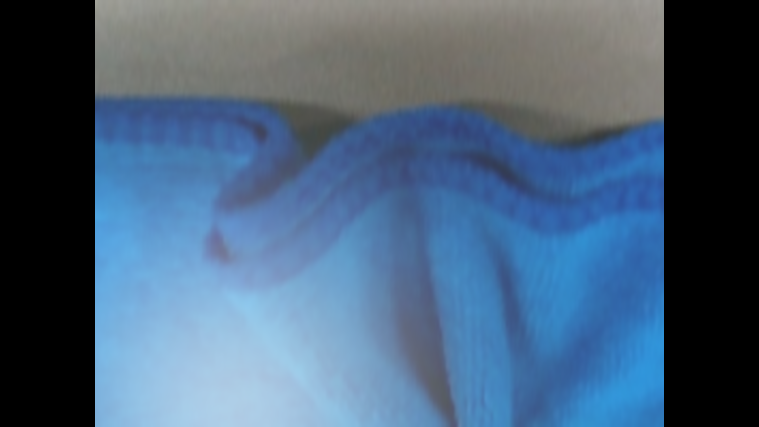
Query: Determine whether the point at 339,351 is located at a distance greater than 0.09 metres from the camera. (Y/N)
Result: Y
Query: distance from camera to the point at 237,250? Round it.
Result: I'd say 0.13 metres.
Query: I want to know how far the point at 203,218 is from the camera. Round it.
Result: Its depth is about 0.14 metres.
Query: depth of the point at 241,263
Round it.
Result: It's roughly 0.13 metres from the lens.
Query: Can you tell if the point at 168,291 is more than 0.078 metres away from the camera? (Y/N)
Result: Y
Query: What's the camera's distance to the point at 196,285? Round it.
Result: The point at 196,285 sits about 0.14 metres away.
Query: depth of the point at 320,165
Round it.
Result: Somewhere near 0.13 metres.
